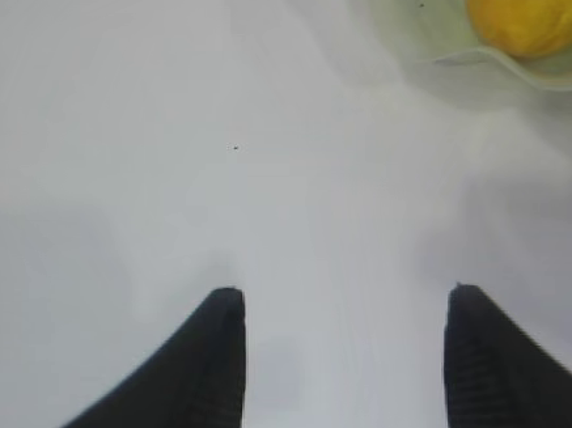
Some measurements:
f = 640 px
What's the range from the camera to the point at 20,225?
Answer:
roughly 355 mm
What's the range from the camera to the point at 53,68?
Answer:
roughly 393 mm
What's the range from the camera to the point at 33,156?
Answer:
roughly 371 mm
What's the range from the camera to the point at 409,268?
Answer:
roughly 299 mm
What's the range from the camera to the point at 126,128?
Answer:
roughly 365 mm
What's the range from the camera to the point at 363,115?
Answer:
roughly 336 mm
